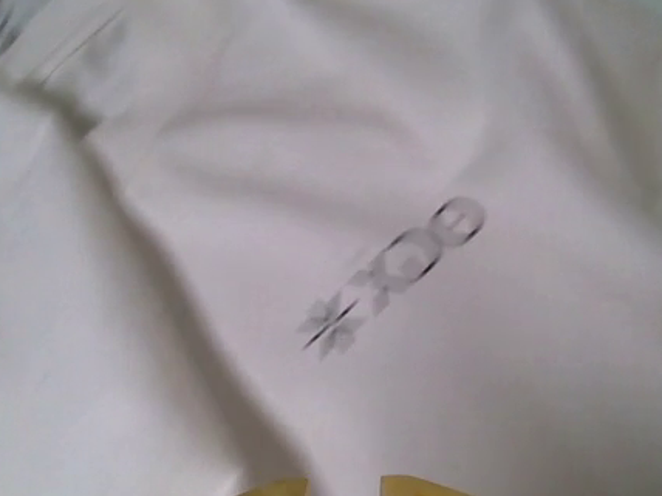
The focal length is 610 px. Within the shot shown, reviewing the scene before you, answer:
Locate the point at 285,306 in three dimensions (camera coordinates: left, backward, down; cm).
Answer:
(1.4, -18.2, 1.8)

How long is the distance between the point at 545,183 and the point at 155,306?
0.415 ft

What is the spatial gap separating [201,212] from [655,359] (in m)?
0.142

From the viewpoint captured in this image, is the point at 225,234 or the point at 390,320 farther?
the point at 225,234

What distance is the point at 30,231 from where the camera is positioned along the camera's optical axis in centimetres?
21.0

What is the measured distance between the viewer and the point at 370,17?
22.7 centimetres

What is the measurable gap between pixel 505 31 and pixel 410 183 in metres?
0.069

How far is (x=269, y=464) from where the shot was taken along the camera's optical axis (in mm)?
162

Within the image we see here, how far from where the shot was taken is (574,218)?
0.178 meters

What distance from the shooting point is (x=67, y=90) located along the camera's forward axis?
0.780ft

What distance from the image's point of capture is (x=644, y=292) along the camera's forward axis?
0.540ft

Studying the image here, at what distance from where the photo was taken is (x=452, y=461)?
15.4 cm

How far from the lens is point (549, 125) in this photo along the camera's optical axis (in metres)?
0.193

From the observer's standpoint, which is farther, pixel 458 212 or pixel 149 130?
pixel 149 130

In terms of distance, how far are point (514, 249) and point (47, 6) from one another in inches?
8.67

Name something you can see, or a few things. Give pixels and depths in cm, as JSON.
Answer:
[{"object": "fabric", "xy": [229, 138], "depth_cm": 21.3}]

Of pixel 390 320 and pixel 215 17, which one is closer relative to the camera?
pixel 390 320

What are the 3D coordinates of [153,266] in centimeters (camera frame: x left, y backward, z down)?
(5.7, -19.6, 0.6)
